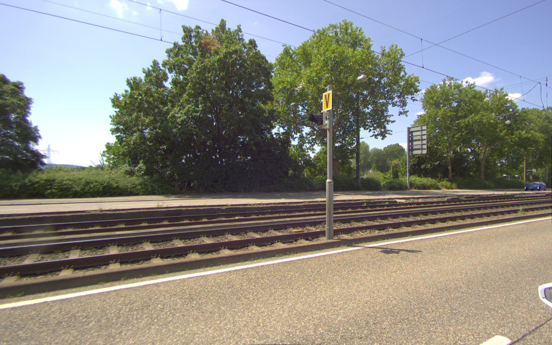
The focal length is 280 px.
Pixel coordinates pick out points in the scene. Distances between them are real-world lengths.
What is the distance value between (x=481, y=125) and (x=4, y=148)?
186ft

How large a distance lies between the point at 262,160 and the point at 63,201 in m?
14.5

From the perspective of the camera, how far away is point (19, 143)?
1969cm

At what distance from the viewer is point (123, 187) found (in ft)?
62.6

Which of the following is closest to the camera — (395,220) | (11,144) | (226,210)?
(395,220)

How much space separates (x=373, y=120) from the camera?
86.7 ft

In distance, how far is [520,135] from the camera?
144 ft

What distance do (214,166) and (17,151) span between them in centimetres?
1237

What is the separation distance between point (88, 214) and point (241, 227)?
17.1 feet

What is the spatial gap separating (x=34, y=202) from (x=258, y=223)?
509 inches

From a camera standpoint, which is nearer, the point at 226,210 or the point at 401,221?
the point at 401,221

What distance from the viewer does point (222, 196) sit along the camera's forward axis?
763 inches

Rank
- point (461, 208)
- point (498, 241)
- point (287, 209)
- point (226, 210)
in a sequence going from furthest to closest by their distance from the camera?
point (461, 208), point (287, 209), point (226, 210), point (498, 241)

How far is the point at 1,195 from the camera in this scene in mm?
15949

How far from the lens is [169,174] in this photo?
849 inches

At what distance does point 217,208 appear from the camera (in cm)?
1145

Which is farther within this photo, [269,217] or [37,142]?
[37,142]

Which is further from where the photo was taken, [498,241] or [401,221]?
[401,221]

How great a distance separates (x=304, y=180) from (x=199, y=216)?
17725mm

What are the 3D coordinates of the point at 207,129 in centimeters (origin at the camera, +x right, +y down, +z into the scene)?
(-506, -306, 2016)

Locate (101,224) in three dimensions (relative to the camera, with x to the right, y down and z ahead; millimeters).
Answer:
(-5494, 1509, 8811)

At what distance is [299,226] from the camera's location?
29.2ft

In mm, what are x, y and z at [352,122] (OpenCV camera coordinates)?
(8039, -5434, 30605)
